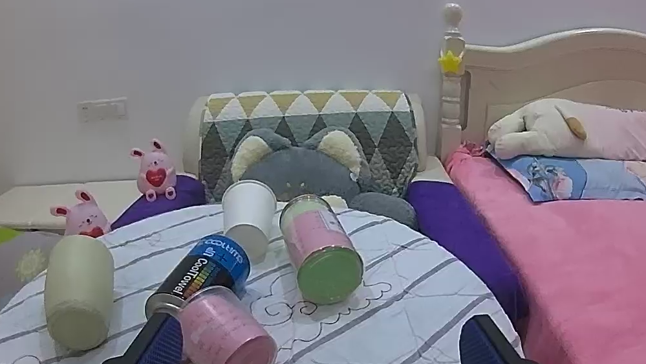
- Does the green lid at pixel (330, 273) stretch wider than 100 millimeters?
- No
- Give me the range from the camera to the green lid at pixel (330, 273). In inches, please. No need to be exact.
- From the viewpoint of this photo, the green lid at pixel (330, 273) is 15 inches away.
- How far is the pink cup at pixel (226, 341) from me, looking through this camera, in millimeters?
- The distance from the camera to the pink cup at pixel (226, 341) is 272 millimeters.
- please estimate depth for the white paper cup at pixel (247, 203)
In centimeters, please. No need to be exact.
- The white paper cup at pixel (247, 203) sits 48 centimeters from the camera.
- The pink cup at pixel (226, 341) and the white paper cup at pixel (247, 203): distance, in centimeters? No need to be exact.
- A straight line from the pink cup at pixel (226, 341) to the white paper cup at pixel (247, 203) would be 23 centimeters long.
